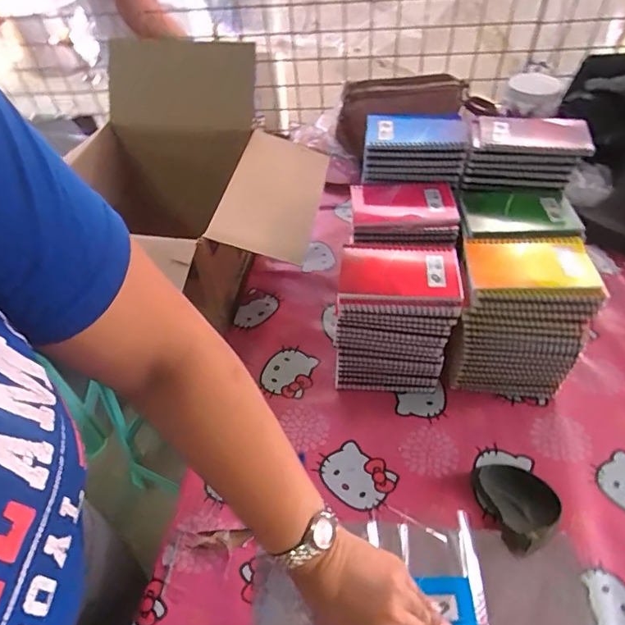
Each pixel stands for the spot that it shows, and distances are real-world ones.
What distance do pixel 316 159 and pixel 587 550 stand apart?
659 millimetres

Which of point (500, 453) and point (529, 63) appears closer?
point (500, 453)

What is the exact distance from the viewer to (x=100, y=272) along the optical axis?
0.26 meters

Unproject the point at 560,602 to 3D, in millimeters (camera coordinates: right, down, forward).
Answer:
(244, 286, 470)

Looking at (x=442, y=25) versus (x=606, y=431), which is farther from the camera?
(x=442, y=25)

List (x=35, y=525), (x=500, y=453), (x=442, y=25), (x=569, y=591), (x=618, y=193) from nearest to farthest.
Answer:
(x=35, y=525) < (x=569, y=591) < (x=500, y=453) < (x=618, y=193) < (x=442, y=25)

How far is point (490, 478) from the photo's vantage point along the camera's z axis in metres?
0.54

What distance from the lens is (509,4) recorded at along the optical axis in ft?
3.11

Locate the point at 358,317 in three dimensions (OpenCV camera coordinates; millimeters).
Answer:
(52, 5, 541)

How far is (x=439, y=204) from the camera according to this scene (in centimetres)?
62.4

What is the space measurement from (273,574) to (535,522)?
11.24 inches

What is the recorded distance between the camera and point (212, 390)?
0.33 m

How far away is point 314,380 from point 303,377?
0.051 ft

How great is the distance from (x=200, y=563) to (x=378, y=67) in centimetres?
99.3

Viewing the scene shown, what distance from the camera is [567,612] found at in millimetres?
464

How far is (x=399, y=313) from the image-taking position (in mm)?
524

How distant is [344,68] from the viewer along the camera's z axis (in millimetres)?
1034

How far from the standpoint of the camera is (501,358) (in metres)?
0.58

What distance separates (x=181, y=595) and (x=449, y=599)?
0.27 m

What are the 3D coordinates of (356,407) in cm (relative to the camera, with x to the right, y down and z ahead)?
(5.8, 12.6, 62.8)

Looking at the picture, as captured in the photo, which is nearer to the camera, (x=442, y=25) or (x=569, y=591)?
(x=569, y=591)

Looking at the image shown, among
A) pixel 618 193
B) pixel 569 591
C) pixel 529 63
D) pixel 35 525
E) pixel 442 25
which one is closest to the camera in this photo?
pixel 35 525

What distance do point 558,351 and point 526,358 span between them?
0.120ft
